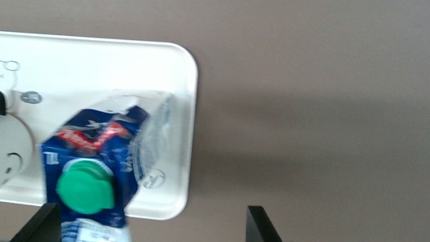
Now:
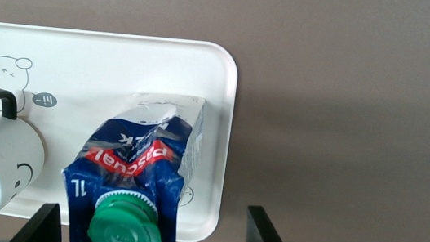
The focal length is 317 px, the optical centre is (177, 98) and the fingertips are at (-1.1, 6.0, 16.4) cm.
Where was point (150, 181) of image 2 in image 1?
[104, 151]
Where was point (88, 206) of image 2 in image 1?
[59, 172]
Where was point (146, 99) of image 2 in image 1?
[116, 93]
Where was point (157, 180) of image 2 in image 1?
[109, 150]
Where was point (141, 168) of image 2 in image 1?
[101, 143]
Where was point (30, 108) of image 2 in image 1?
[18, 105]
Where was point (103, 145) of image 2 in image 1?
[73, 128]
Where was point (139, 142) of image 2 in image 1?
[105, 126]
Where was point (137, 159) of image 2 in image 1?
[100, 137]
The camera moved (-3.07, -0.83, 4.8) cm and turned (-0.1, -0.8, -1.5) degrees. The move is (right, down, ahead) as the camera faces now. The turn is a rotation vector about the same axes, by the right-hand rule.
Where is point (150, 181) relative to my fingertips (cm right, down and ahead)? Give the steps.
In image 1: (104, 151)
Lens distortion: small
Without the rotation = (104, 151) rotated by (0.1, 0.8, 1.5) degrees = (107, 148)
Disparity in x = 107 - 150 = -43 px
Pixels from centre = 107 - 177 = -70 px
Depth = (focal length * move right - pixels from centre * move ahead) / disparity = (317 * (-3.07) - (-70) * 4.8) / (-43) = (-973.19 - (-336)) / (-43) = -637.19 / (-43) = 14.8 cm
Right of the camera = (x - centre x) * depth / focal length = (150 - 177) * 14.8 / 317 = -1.3 cm
Down from the camera = (y - centre y) * depth / focal length = (181 - 98) * 14.8 / 317 = 3.9 cm
Offset = (right, down, depth) - fingertips = (-1.3, 3.9, 14.8) - (-1.1, 6.0, 16.4) = (-0.2, -2.1, -1.6) cm
Between the fingers? no
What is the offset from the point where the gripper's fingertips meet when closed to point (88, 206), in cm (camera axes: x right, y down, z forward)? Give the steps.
In image 1: (59, 172)
Lens distortion: small
Without the rotation = (59, 172) rotated by (0.1, 0.8, 1.5) degrees = (62, 168)
Disparity in y = 168 - 206 = -38 px
Pixels from centre = 168 - 98 = 70 px
Depth = (focal length * move down - pixels from centre * move ahead) / disparity = (317 * (-0.83) - 70 * 4.8) / (-38) = (-263.11 - 336) / (-38) = -599.11 / (-38) = 15.8 cm
Right of the camera = (x - centre x) * depth / focal length = (88 - 177) * 15.8 / 317 = -4.4 cm
Down from the camera = (y - centre y) * depth / focal length = (206 - 98) * 15.8 / 317 = 5.4 cm
Offset = (right, down, depth) - fingertips = (-4.4, 5.4, 15.8) - (-1.1, 6.0, 16.4) = (-3.3, -0.6, -0.6) cm
Between the fingers? maybe
